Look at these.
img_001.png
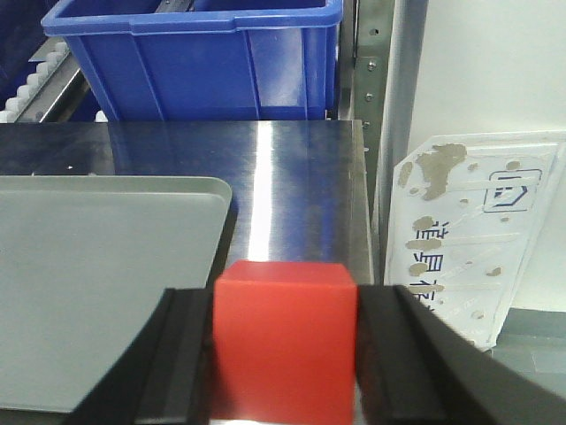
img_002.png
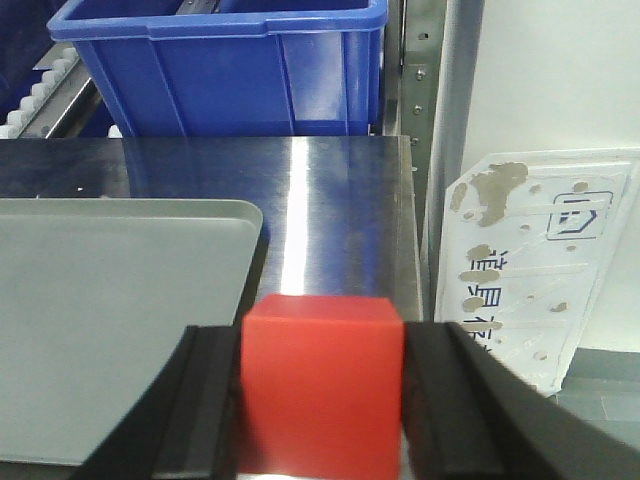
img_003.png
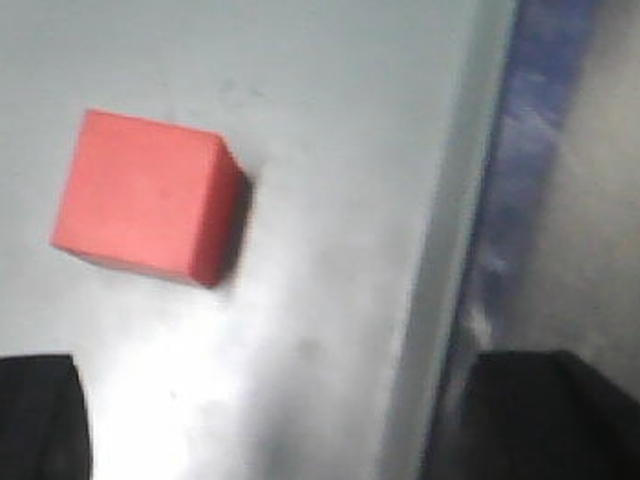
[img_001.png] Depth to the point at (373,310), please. 100 mm
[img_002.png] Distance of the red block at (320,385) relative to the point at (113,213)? 426 mm
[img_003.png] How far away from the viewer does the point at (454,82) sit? 251 mm
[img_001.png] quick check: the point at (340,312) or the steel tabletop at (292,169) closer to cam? the point at (340,312)
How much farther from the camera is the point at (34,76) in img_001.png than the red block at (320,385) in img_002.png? 657 mm
